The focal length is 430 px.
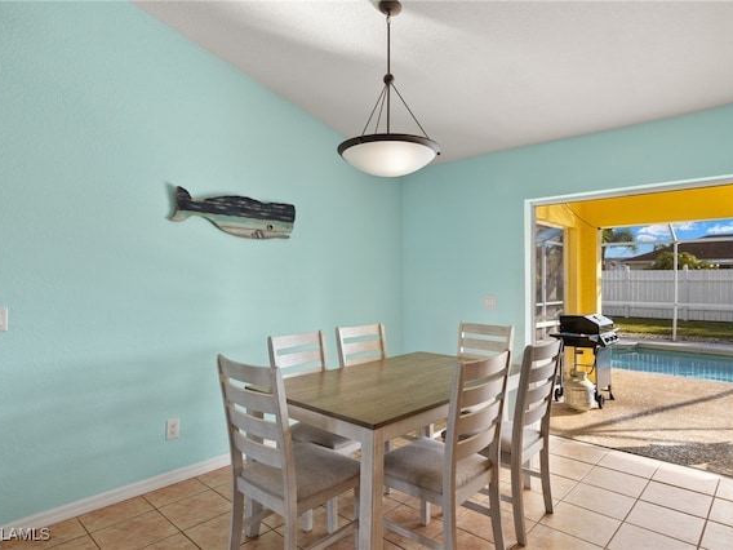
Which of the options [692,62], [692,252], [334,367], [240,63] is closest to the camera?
[692,62]

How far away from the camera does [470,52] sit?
2456mm

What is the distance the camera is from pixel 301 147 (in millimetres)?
3507

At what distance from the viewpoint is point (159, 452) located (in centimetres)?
269

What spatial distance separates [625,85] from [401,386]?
220 cm

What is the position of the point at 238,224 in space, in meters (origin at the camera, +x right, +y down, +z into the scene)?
(-0.90, -0.36, 3.05)

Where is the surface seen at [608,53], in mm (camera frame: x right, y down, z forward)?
(1294, -1182, 2287)

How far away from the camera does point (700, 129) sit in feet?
8.89

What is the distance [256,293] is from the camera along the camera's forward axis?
3207 mm

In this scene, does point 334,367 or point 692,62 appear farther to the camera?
point 334,367

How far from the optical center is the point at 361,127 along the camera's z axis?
363 centimetres

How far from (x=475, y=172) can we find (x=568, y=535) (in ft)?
9.23

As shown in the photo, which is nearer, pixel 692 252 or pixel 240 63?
pixel 240 63

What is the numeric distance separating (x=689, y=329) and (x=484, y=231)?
5.53m

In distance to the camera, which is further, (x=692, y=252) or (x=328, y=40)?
(x=692, y=252)

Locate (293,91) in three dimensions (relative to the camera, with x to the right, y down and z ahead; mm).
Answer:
(-542, -1373, 3241)

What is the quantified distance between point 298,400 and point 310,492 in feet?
1.19

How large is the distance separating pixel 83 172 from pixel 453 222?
286 cm

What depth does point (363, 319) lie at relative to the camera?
13.2ft

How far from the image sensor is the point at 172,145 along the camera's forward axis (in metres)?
2.76

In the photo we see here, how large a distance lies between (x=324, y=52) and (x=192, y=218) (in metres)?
1.35

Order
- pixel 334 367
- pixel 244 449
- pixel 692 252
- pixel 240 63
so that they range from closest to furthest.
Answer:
pixel 244 449
pixel 240 63
pixel 334 367
pixel 692 252

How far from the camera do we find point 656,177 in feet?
9.46
